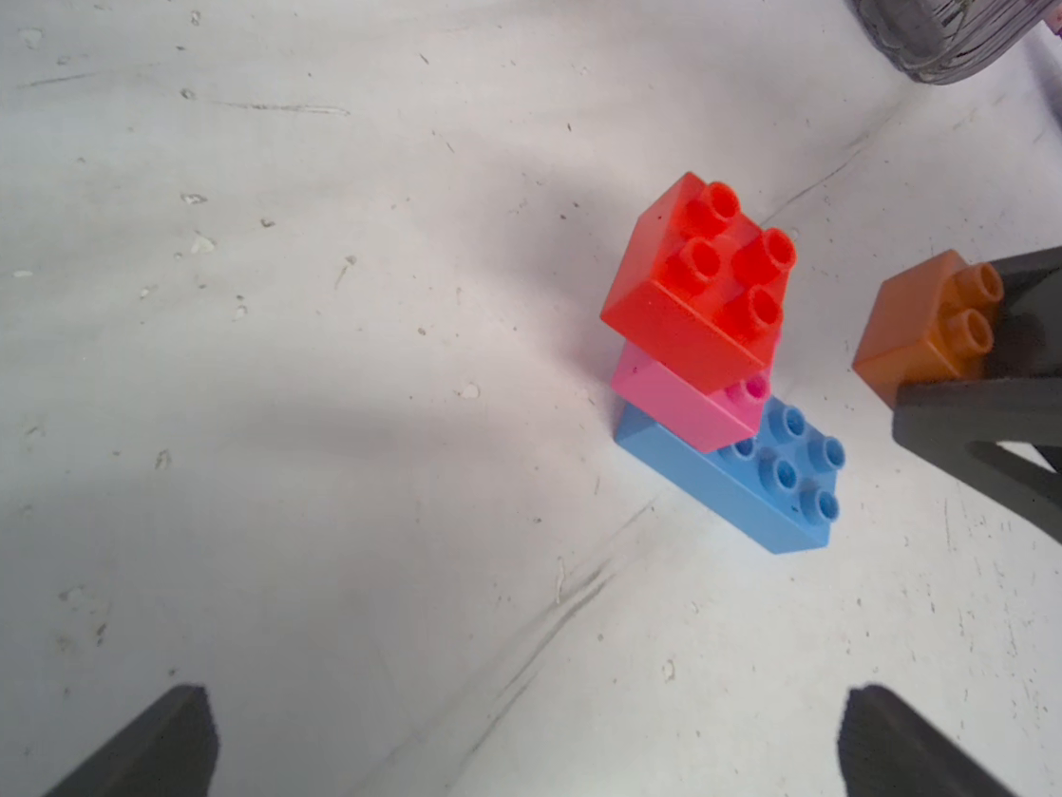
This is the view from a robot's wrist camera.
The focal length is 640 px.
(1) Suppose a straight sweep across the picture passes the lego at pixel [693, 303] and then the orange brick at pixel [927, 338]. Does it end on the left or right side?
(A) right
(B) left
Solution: A
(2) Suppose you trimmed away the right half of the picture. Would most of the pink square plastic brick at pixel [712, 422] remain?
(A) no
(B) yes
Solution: A
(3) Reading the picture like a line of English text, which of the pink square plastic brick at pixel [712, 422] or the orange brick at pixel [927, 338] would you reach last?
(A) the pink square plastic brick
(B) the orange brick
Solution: B
